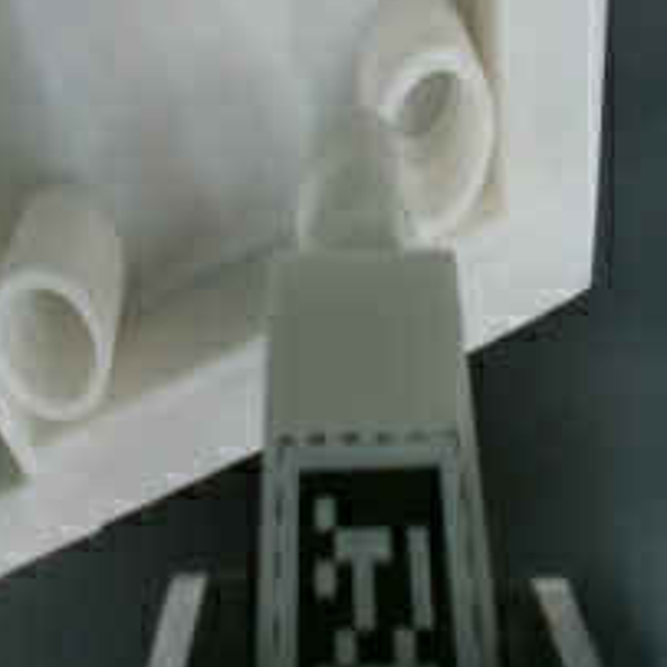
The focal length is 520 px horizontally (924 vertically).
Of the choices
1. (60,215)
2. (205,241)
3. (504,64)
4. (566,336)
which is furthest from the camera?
(566,336)

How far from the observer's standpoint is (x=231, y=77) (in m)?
0.16

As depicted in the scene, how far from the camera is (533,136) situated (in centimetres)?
14.4

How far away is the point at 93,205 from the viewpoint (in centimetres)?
16.4

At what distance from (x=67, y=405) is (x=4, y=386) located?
0.02 m

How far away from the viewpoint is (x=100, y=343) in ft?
0.50

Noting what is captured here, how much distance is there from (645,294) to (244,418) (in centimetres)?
16.1

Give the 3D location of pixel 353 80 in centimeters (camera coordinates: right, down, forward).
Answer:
(0.6, -4.5, 16.2)

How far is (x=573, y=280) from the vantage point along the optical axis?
6.53 inches

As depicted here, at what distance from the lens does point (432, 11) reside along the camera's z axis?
0.14m

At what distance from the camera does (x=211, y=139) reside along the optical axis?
0.16m

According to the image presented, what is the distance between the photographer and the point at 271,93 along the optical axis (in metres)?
0.16

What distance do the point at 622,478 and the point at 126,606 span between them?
0.24m

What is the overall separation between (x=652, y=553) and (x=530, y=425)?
10.6 cm

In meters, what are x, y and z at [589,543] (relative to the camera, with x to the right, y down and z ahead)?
(0.132, 0.061, 0.270)

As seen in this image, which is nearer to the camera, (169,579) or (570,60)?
(570,60)

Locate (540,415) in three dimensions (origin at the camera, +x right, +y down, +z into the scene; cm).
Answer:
(9.1, 2.0, 23.0)

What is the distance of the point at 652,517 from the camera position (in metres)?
0.27

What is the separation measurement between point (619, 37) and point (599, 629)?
212 millimetres

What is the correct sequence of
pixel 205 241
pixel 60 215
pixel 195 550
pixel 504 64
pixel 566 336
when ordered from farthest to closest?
pixel 195 550
pixel 566 336
pixel 205 241
pixel 60 215
pixel 504 64

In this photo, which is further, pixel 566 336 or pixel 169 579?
pixel 169 579

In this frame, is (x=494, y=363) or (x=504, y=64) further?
(x=494, y=363)

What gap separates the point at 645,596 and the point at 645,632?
0.03 meters
